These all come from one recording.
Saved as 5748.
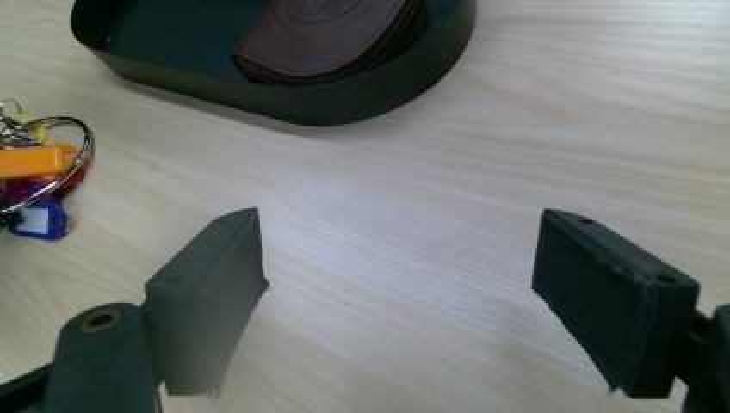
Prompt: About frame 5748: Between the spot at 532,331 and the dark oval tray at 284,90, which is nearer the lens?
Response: The spot at 532,331.

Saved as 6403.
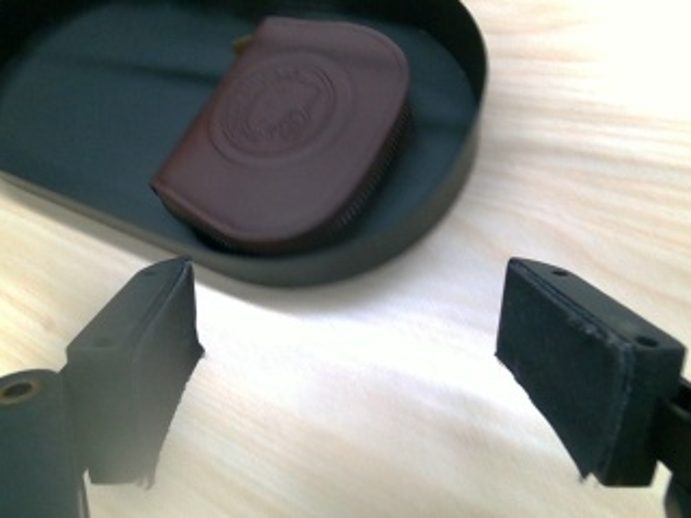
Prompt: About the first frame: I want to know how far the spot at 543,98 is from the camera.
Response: About 17.4 centimetres.

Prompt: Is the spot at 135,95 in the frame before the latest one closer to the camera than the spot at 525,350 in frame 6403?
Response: No.

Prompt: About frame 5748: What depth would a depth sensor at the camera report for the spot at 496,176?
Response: About 16.3 centimetres.

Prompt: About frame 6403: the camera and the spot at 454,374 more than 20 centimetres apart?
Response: No.

